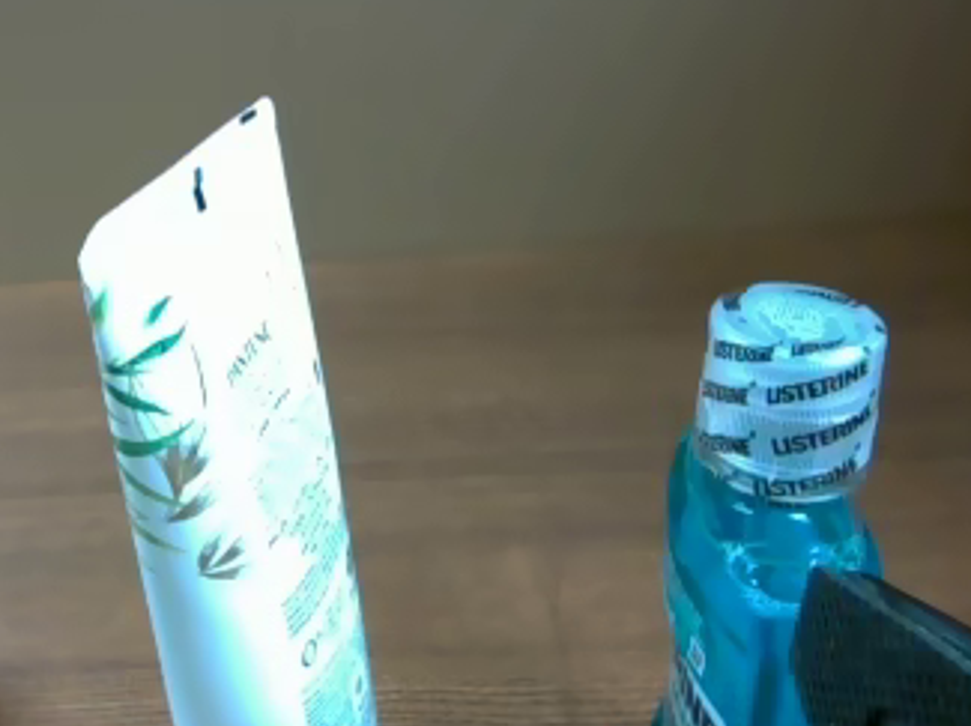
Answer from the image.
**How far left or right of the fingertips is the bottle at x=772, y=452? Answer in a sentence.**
The lateral move that lines the hand up with the bottle at x=772, y=452 is 7.4 cm to the right.

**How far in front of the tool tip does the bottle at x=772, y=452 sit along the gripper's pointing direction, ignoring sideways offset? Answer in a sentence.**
In the pointing direction, the distance still to close between the jaws and the bottle at x=772, y=452 is 7.1 cm.

